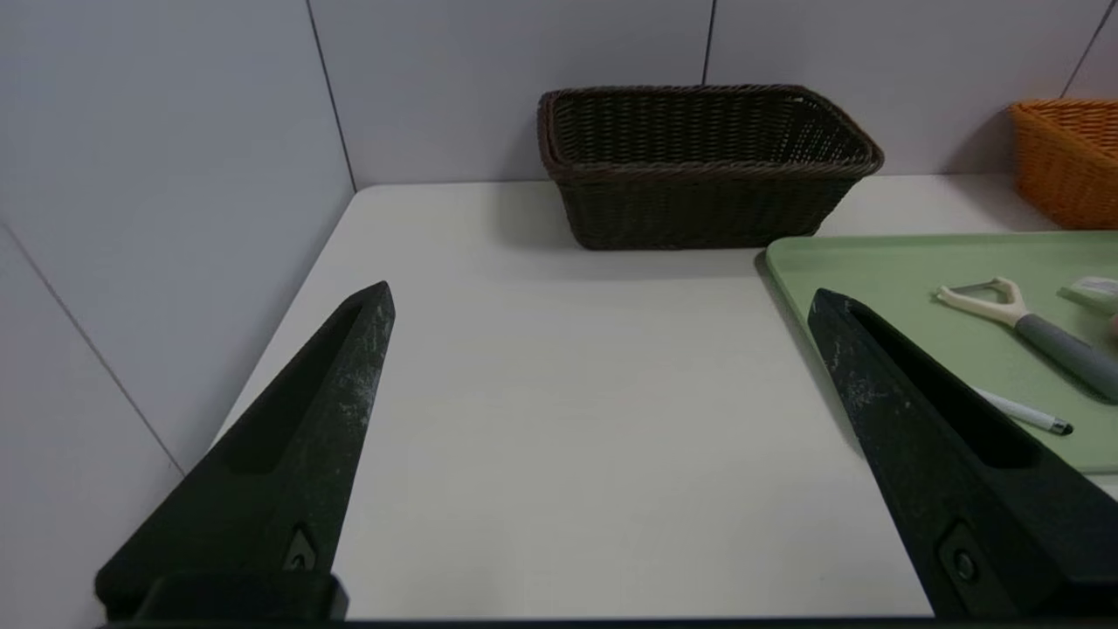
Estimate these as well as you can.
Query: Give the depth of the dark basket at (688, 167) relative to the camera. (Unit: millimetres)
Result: 456 millimetres.
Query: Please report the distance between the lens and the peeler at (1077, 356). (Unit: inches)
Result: 15.5 inches.
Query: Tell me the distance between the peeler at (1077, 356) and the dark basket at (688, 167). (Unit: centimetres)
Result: 30.7 centimetres.
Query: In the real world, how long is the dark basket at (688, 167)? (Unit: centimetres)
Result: 27.4 centimetres.
